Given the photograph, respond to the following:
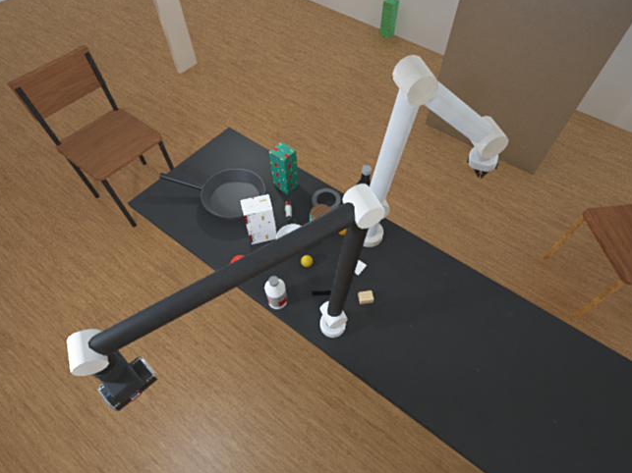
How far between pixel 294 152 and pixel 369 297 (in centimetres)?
57.9

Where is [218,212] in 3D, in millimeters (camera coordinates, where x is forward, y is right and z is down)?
(1500, -365, -90)

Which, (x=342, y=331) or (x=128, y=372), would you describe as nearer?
(x=128, y=372)

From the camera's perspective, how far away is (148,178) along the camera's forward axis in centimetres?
274.5

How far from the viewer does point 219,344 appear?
2.084 meters

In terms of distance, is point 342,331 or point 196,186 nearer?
point 342,331

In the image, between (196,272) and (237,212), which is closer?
(237,212)

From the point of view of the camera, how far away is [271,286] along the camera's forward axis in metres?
1.180

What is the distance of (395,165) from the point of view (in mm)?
1108

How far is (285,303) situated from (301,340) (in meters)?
0.874

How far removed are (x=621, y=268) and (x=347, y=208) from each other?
5.653ft

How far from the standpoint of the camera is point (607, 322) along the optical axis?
211.5 cm

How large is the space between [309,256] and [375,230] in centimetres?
25.0

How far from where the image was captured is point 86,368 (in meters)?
0.741

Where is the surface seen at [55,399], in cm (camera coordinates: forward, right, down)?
(194.6, -125.8, 79.2)

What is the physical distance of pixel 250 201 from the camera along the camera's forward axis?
130.9 centimetres

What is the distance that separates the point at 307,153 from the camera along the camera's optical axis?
9.396ft

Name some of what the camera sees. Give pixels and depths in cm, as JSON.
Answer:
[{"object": "box", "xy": [259, 219], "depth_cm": 131.7}, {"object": "bottle", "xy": [276, 292], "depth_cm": 119.6}]
